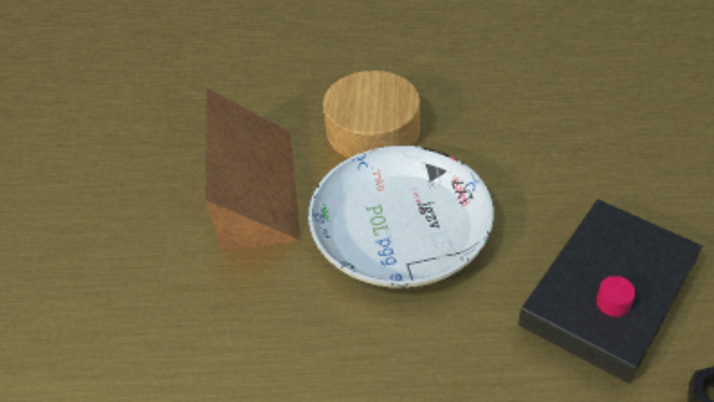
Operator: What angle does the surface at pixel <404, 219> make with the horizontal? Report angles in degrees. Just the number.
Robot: 0
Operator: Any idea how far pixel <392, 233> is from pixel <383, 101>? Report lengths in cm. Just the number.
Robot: 7.5
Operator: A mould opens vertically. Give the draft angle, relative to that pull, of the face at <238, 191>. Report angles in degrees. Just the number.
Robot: 46
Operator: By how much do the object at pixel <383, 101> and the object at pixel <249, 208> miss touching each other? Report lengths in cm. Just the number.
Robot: 1.9
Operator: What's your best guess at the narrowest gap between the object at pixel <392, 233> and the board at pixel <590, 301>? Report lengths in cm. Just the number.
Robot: 3.0
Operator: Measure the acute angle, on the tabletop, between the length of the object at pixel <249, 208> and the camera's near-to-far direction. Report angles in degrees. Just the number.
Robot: 3
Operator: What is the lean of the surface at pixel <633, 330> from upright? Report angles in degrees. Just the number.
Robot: 90
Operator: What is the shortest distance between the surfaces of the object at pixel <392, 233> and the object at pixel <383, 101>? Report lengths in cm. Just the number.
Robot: 0.4
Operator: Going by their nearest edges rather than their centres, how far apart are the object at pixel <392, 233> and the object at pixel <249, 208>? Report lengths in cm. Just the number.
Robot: 1.1
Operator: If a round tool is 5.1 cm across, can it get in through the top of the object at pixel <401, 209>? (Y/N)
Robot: Y
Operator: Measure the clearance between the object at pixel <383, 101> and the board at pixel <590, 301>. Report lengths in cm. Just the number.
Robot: 9.9
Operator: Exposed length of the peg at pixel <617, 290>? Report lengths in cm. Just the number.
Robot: 0.9
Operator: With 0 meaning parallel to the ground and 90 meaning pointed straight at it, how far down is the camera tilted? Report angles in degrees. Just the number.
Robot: 47
